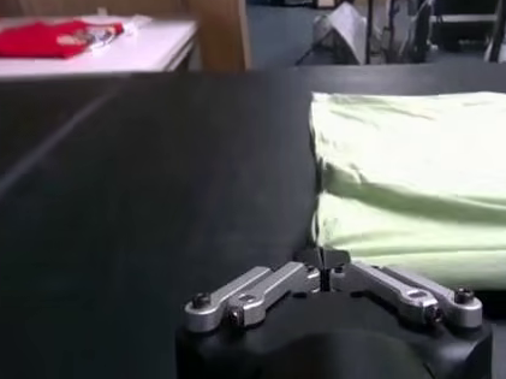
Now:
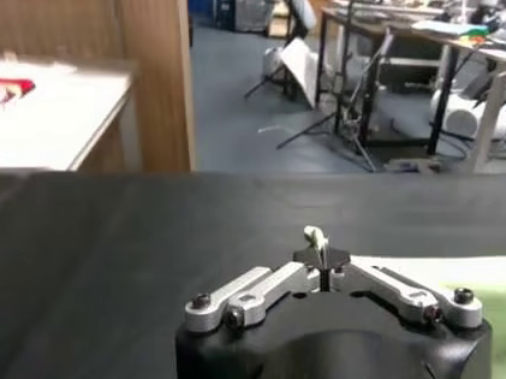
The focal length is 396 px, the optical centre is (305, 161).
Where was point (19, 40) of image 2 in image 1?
[103, 7]
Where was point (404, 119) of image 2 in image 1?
hidden
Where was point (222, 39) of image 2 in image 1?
[273, 13]
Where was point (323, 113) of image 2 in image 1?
hidden
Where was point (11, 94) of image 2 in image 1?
[109, 33]
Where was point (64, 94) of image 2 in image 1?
[146, 35]
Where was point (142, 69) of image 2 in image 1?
[204, 22]
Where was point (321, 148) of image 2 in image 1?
hidden
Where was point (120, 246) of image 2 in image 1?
[204, 104]
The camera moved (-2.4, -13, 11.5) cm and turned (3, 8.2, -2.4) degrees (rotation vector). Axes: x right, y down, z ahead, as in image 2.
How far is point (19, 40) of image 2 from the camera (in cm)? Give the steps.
In image 1: (103, 7)
Lens distortion: small
Corrected for the turn = (103, 7) rotated by (-3, -8.2, 2.4) degrees = (38, 8)
Disparity in y = 8 - 40 = -32 px
Pixels from centre = 8 - 161 = -153 px
Depth = (focal length * move down - pixels from centre * move ahead) / disparity = (396 * (-13) - (-153) * 11.5) / (-32) = (-5148 - (-1759.5)) / (-32) = -3388.5 / (-32) = 105.9 cm
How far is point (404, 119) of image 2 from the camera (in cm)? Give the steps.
In image 1: hidden, so can't triangulate
Estimated depth: about 308.9 cm
